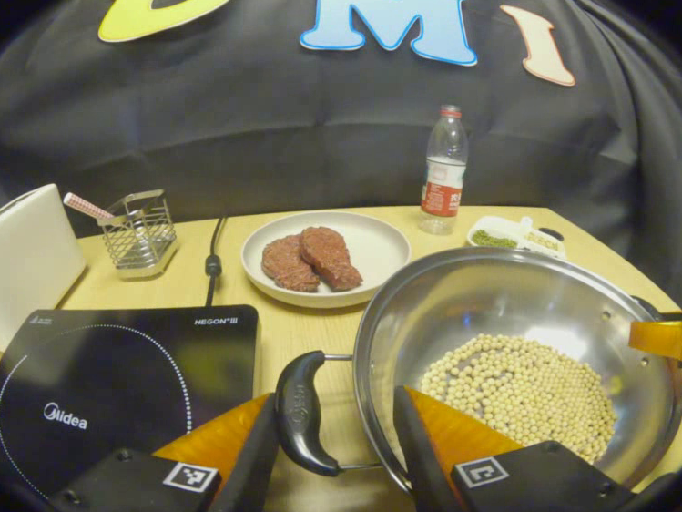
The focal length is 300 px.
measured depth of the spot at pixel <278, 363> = 24 centimeters
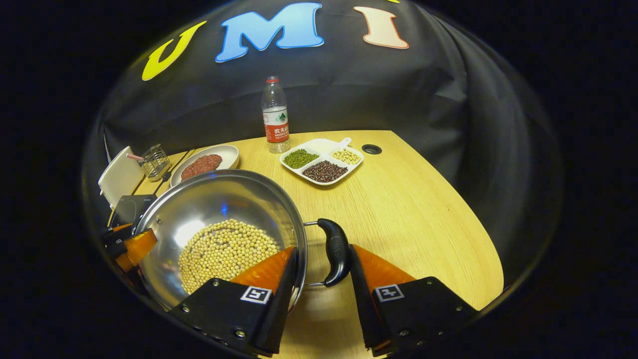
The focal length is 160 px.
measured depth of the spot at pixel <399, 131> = 50 centimeters
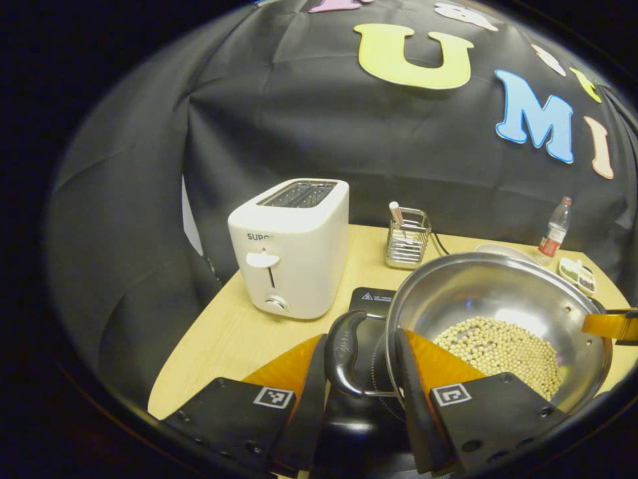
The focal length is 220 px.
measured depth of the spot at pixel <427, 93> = 37 centimeters
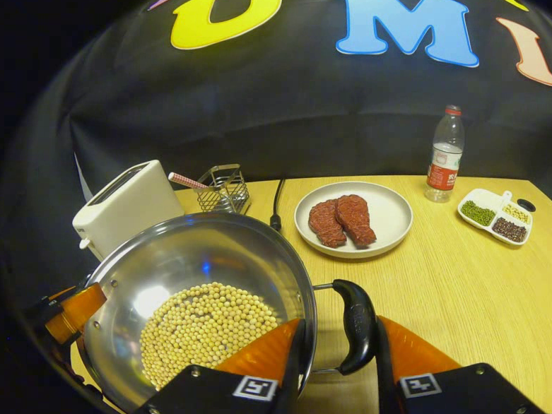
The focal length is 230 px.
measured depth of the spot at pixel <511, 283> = 17 centimeters
